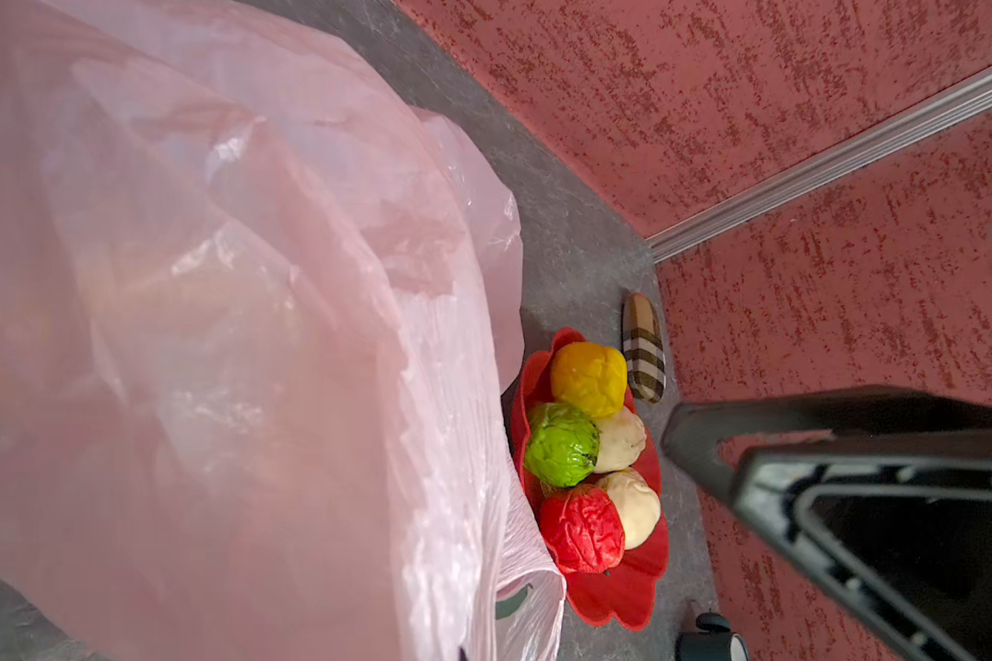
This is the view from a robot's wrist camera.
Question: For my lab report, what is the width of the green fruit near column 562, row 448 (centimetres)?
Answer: 6.0 cm

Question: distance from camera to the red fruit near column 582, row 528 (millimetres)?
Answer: 407 mm

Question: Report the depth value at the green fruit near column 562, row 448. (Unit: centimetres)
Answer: 42.1 cm

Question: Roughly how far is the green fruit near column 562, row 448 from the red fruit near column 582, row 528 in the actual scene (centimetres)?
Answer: 6.3 cm

